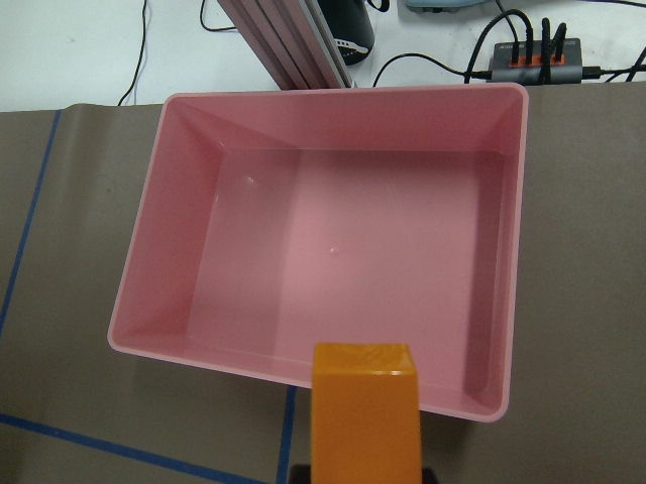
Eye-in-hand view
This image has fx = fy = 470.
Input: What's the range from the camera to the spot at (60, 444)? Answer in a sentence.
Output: Along the camera's viewing axis, the spot at (60, 444) is 510 millimetres out.
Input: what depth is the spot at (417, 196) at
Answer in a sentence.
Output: From the lens, the spot at (417, 196) is about 453 millimetres away.
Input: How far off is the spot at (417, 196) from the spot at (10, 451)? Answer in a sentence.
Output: Measured in 3D, the distance from the spot at (10, 451) to the spot at (417, 196) is 535 millimetres.
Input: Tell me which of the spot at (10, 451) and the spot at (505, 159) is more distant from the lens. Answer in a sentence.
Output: Comparing the spot at (10, 451) with the spot at (505, 159), the object at greater depth is the spot at (10, 451).
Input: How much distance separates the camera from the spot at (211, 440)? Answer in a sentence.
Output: Along the camera's viewing axis, the spot at (211, 440) is 459 millimetres out.
